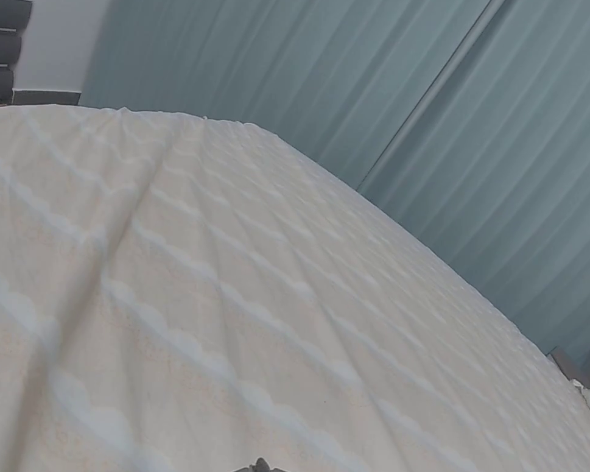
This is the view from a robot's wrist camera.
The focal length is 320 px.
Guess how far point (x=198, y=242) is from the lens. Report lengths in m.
0.292 meters.

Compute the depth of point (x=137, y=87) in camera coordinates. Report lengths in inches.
62.7 inches.

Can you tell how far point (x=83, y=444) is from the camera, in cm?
9.9 centimeters.

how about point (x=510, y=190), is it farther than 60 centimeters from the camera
Yes.

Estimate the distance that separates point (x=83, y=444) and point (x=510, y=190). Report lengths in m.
1.515 meters.

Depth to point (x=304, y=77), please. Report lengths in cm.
135.9 centimeters.

